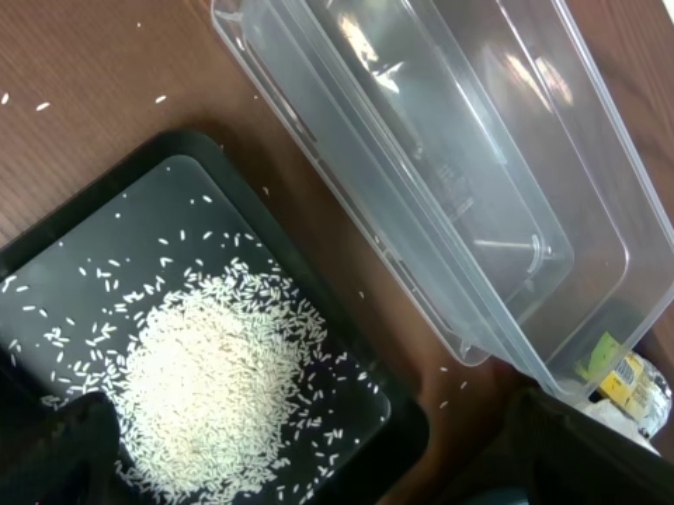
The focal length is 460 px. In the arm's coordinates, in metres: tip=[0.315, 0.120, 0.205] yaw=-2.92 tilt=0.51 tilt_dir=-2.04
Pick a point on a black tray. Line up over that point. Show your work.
Black tray: at (143, 204)
Going straight down, the gripper lands at: (197, 282)
Error right in the image ≈ -0.032 m
Error up in the image ≈ 0.049 m
Image right, in the arm's axes = (cos(yaw), sin(yaw)) = (cos(-2.92), sin(-2.92)) = (-0.976, -0.220)
Image up, in the arm's axes = (-sin(yaw), cos(yaw)) = (0.220, -0.976)
Move = error right · image right + error up · image up = -0.032 · (-0.976, -0.220) + 0.049 · (0.220, -0.976) = (0.042, -0.041) m
Goal = tip + move = (0.315, 0.120) + (0.042, -0.041) = (0.357, 0.079) m
Length of the move = √(0.042² + (-0.041)²) = 0.059 m
Lined up before the move (within 0.02 m)? 0.059 ≥ 0.02, so no
